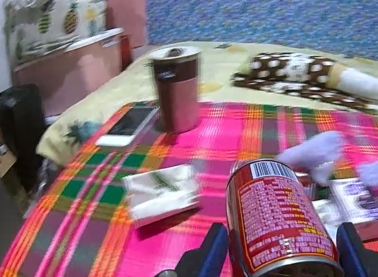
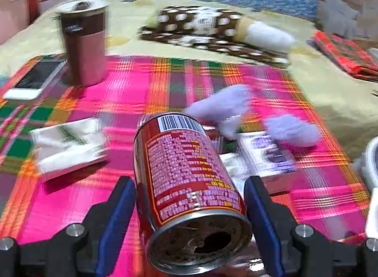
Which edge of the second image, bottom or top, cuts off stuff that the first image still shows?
top
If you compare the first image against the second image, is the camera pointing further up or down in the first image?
up
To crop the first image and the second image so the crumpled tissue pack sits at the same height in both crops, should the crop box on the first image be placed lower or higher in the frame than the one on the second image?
lower
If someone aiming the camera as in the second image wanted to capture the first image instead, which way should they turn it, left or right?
left
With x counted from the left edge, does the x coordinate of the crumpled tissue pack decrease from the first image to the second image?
yes
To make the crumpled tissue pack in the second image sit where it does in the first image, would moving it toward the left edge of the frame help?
no
